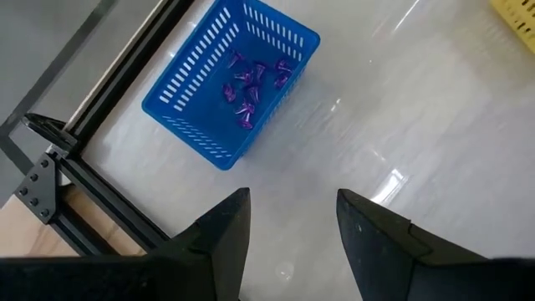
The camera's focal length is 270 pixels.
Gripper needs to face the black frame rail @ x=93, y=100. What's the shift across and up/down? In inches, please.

Left 8.9 in, up 0.2 in.

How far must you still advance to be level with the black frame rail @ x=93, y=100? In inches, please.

9.1 in.

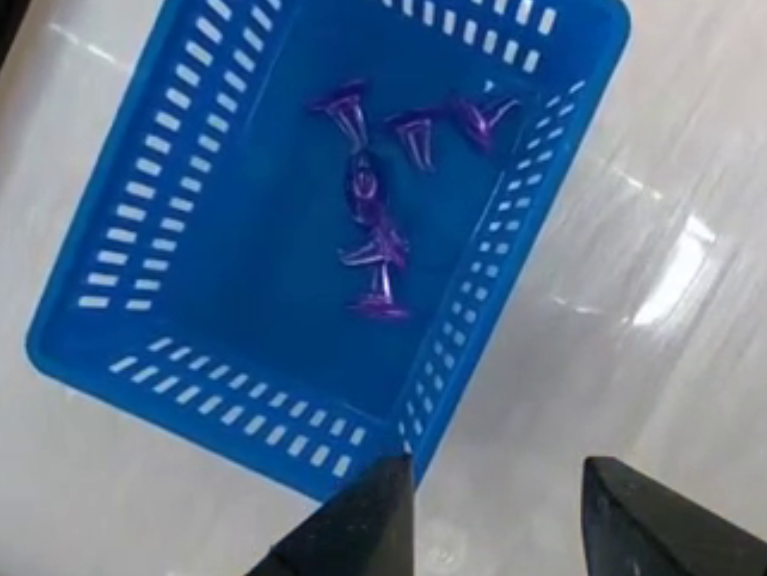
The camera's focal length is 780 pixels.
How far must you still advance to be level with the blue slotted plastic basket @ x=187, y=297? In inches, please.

5.9 in.

